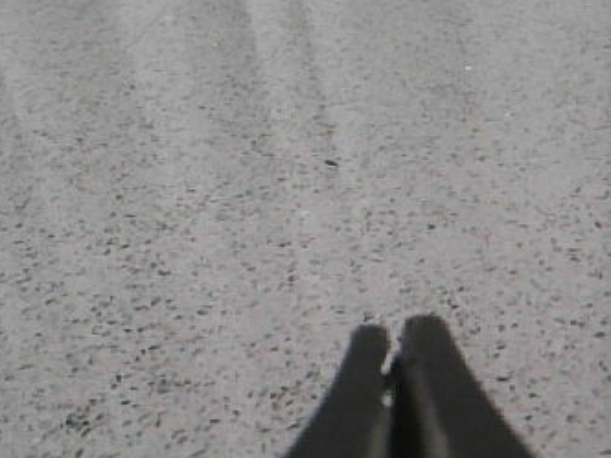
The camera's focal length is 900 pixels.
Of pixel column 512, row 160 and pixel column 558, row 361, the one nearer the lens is pixel column 558, row 361.
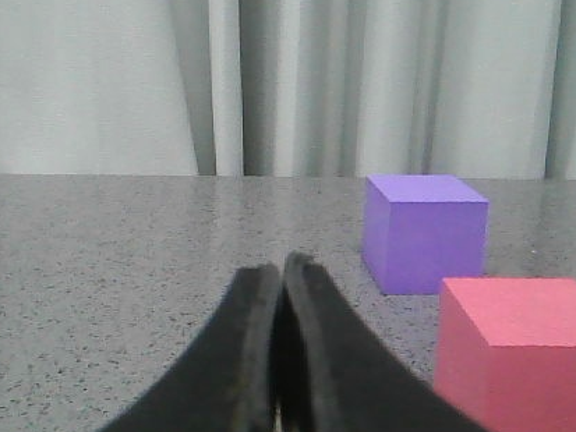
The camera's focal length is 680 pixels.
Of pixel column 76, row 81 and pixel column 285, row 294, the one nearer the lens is pixel column 285, row 294.
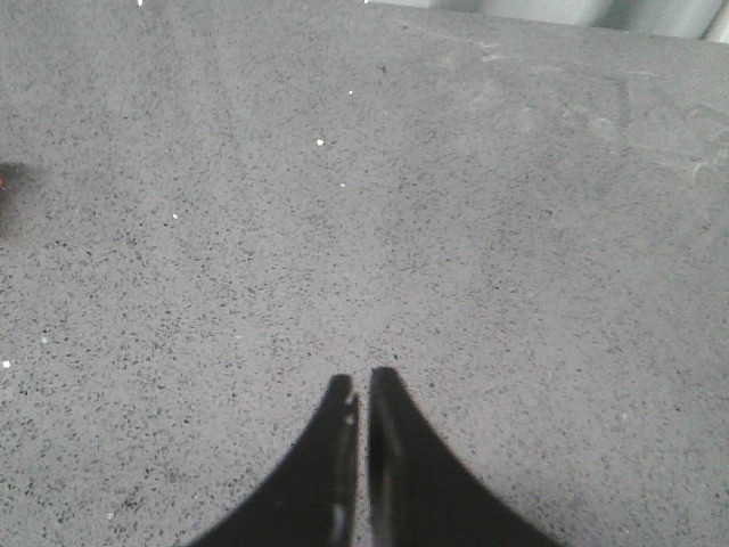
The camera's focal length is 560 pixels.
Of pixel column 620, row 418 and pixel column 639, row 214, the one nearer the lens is pixel column 620, row 418.
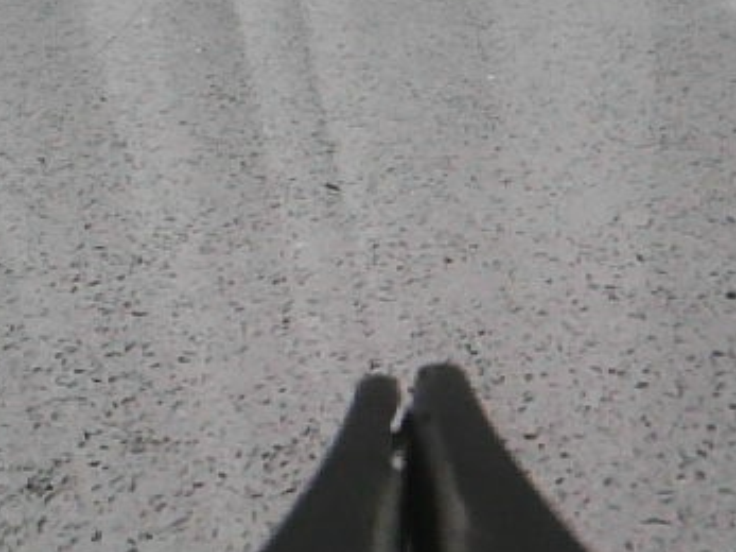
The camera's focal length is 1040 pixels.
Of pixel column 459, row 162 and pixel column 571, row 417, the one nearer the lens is pixel column 571, row 417.
